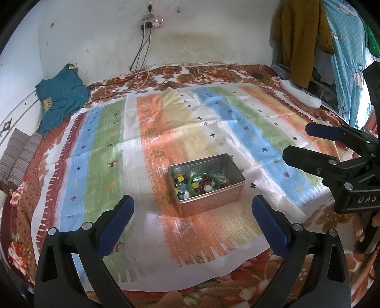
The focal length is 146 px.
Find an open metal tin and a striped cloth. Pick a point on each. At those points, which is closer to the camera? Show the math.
Open metal tin: pixel (210, 202), depth ≈ 27.6 cm
Striped cloth: pixel (107, 151), depth ≈ 40.4 cm
Comparison: 27.6 < 40.4
Answer: open metal tin
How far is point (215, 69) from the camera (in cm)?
98.9
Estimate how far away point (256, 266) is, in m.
0.18
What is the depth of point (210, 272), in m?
0.18
